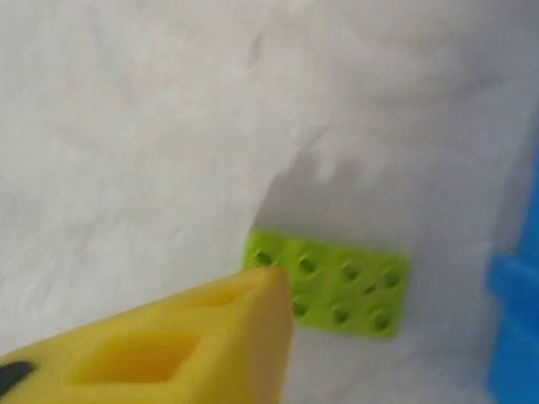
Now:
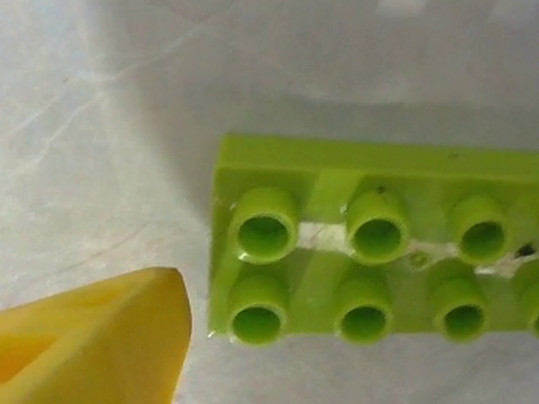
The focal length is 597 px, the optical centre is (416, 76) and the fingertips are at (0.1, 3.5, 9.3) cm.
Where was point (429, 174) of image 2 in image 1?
[329, 246]
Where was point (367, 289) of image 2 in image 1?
[299, 292]
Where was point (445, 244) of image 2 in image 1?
[334, 278]
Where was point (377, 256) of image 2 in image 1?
[305, 277]
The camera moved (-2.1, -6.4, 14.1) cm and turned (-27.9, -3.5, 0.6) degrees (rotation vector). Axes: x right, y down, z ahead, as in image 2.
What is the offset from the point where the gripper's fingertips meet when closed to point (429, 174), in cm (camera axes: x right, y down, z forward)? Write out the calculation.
Match in image 1: (329, 246)
Lens distortion: small
With the camera's turn undone = (329, 246) rotated by (27.9, 3.5, -0.6) degrees = (368, -50)
Disparity in y = -50 - 174 = -224 px
Pixels from centre = -50 - 76 = -126 px
Depth = (focal length × move down - pixels from centre × move ahead) / disparity = (597 × (-6.4) - (-126) × 14.1) / (-224) = (-3820.8 - (-1776.6)) / (-224) = -2044.2 / (-224) = 9.1 cm
Right of the camera = (x - centre x) × depth / focal length = (429 - 416) × 9.1 / 597 = 0.2 cm
Down from the camera = (y - centre y) × depth / focal length = (174 - 76) × 9.1 / 597 = 1.5 cm
Offset = (right, down, depth) - fingertips = (0.2, 1.5, 9.1) - (0.1, 3.5, 9.3) = (0.1, -2.0, -0.2) cm
Would closing now pinch that exact spot? no
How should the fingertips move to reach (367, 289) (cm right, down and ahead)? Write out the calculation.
Match in image 1: (299, 292)
Lens distortion: small
With the camera's turn undone = (299, 292) rotated by (27.9, 3.5, -0.6) degrees = (343, -8)
Disparity in y = -8 - 289 = -297 px
Pixels from centre = -8 - 76 = -84 px
Depth = (focal length × move down - pixels from centre × move ahead) / disparity = (597 × (-6.4) - (-84) × 14.1) / (-297) = (-3820.8 - (-1184.4)) / (-297) = -2636.4 / (-297) = 8.9 cm
Right of the camera = (x - centre x) × depth / focal length = (367 - 416) × 8.9 / 597 = -0.7 cm
Down from the camera = (y - centre y) × depth / focal length = (289 - 76) × 8.9 / 597 = 3.2 cm
Offset = (right, down, depth) - fingertips = (-0.7, 3.2, 8.9) - (0.1, 3.5, 9.3) = (-0.8, -0.3, -0.4) cm
Would closing now pinch that exact spot? yes
